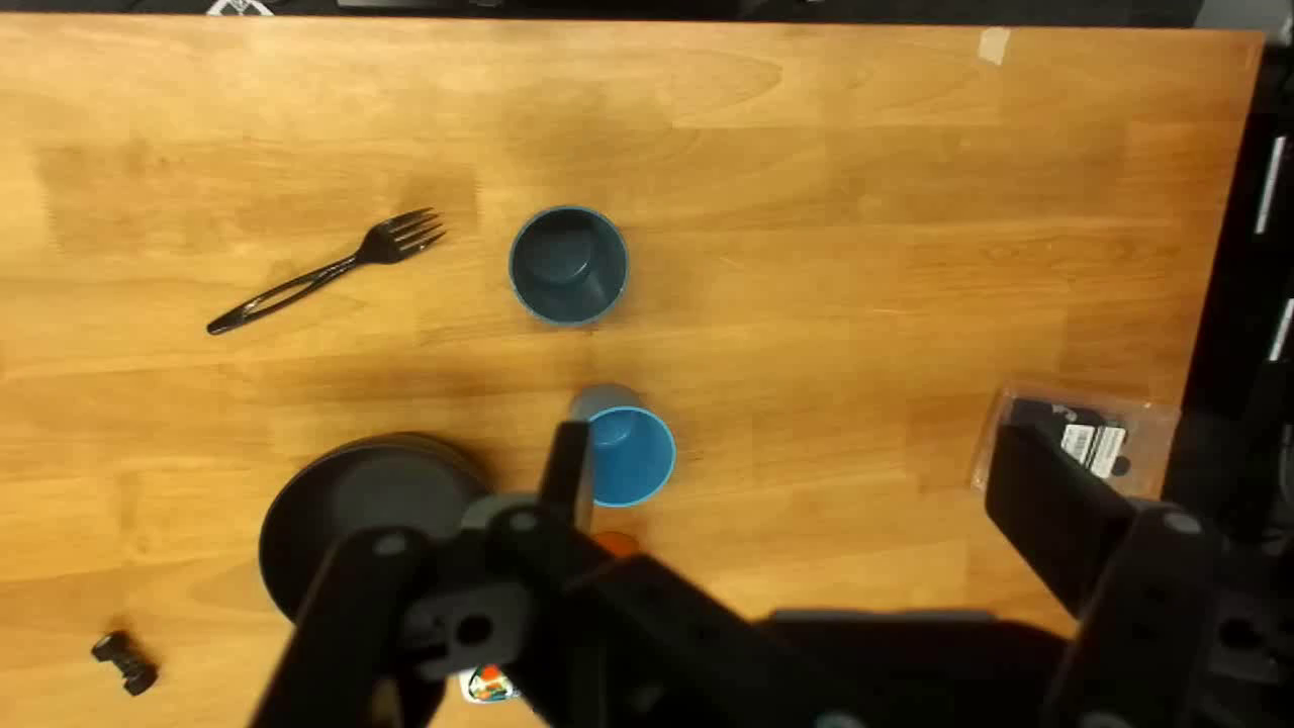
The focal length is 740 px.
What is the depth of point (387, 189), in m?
0.513
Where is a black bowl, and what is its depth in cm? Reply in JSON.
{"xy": [374, 495], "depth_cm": 57.4}
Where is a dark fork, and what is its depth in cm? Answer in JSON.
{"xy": [324, 272], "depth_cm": 51.7}
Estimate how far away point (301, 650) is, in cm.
8.7
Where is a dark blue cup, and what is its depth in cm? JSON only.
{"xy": [567, 267], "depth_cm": 55.2}
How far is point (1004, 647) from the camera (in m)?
0.091
